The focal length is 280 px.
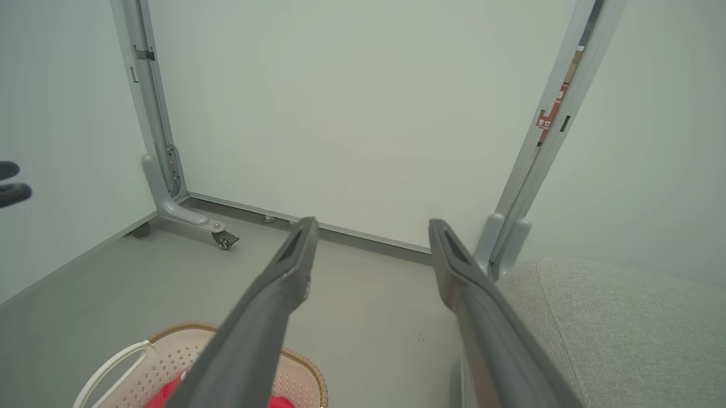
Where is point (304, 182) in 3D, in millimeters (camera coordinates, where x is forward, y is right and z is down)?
(806, -166, -61)

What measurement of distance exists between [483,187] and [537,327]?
16.73 inches

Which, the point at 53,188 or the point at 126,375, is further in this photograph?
the point at 53,188

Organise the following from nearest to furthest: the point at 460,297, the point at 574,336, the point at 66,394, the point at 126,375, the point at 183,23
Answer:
1. the point at 460,297
2. the point at 574,336
3. the point at 126,375
4. the point at 66,394
5. the point at 183,23

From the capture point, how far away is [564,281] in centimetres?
36.0

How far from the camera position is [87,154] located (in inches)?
23.22

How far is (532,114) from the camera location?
0.597 m

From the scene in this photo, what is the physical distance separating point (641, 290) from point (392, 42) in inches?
23.51

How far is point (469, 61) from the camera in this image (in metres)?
0.578

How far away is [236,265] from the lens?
775 millimetres

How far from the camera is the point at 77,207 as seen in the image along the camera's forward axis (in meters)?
0.594

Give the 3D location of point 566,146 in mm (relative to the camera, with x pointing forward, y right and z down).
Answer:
(609, 455, -127)

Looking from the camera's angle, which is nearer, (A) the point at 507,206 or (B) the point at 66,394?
(B) the point at 66,394

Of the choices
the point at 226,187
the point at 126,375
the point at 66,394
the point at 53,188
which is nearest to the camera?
the point at 126,375

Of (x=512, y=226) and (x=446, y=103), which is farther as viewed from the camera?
(x=512, y=226)

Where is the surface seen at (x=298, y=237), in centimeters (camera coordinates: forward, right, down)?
(10.0, -2.3, 1.2)

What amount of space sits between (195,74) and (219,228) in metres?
0.421

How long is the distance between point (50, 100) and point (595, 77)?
1.066 metres

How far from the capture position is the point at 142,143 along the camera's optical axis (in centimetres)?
70.8

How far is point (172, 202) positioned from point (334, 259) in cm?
50.2

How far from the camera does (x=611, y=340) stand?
10.80 inches

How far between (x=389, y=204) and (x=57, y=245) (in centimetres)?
76.4

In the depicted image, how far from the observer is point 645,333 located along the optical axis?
0.274 metres
